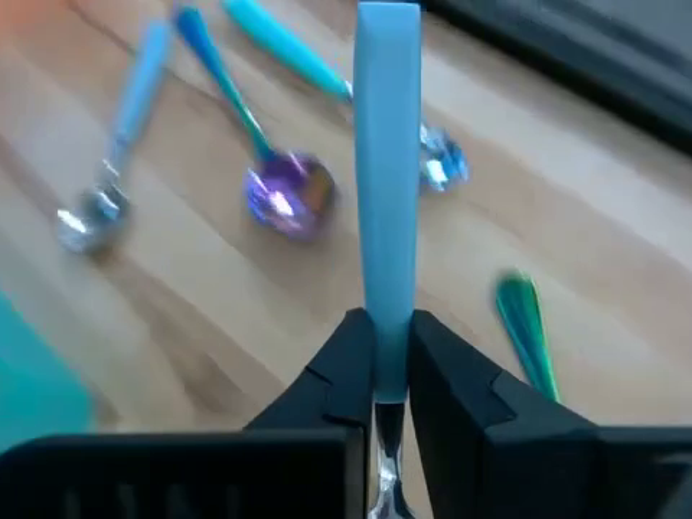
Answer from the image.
Comparing the spot at (443, 49) with the spot at (490, 392), the nearer to the camera is the spot at (490, 392).
The spot at (75, 104) has a depth from the camera of 28.7 centimeters.
Comparing the spot at (225, 215) with the spot at (188, 417), the object at greater depth is the spot at (225, 215).
Relative to the camera, the spot at (441, 498) sits at a depth of 7.7 centimeters.
The vector from the spot at (617, 133) to the spot at (443, 49) has a length of 10.8 centimeters.
